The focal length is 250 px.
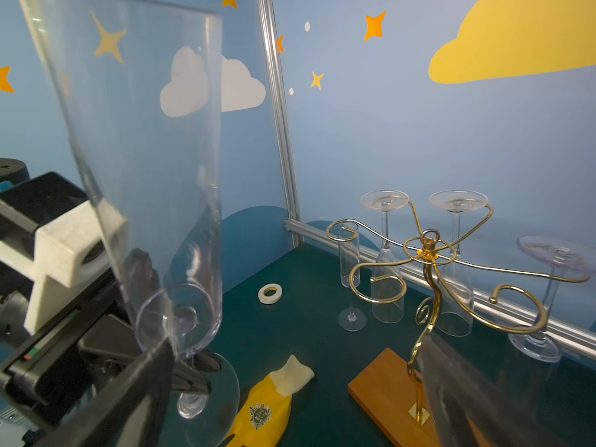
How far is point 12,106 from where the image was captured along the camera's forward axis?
0.465 m

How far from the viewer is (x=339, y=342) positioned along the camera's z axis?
0.608 metres

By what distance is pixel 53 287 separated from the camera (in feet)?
0.479

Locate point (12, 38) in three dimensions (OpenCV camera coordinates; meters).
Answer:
(-0.551, -0.331, 0.444)

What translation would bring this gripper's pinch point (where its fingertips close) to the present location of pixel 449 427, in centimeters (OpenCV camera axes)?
(5.1, 1.5, -1.3)

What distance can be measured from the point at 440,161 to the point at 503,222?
16.5 cm

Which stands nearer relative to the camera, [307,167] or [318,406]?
[318,406]

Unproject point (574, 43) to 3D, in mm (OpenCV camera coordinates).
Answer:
(402, -243, 362)

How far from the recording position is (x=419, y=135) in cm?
56.8

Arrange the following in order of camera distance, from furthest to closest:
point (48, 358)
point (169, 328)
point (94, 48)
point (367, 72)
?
1. point (367, 72)
2. point (48, 358)
3. point (169, 328)
4. point (94, 48)

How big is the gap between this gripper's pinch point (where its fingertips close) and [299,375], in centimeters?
49.6

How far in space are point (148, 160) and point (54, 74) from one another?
0.031 meters

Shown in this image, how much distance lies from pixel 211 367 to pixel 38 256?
125 millimetres

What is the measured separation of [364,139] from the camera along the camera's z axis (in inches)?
26.52

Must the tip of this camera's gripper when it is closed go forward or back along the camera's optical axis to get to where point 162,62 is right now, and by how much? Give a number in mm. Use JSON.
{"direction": "back", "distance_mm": 27}

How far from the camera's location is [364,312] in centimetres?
67.9

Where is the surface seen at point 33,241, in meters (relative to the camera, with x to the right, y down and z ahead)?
(-0.147, 0.009, 0.135)

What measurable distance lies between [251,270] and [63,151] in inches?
24.64

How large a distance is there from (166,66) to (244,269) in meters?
0.890

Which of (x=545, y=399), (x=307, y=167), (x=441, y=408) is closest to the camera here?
(x=441, y=408)

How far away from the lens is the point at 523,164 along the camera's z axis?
17.96 inches

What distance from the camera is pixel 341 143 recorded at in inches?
28.73

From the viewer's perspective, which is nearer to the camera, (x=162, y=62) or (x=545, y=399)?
(x=162, y=62)

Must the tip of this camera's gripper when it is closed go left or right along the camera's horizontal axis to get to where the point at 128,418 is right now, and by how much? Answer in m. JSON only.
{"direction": "left", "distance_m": 0.048}

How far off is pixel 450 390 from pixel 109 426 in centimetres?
9.8

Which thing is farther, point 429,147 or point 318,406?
point 429,147

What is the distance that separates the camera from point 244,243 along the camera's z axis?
902 mm
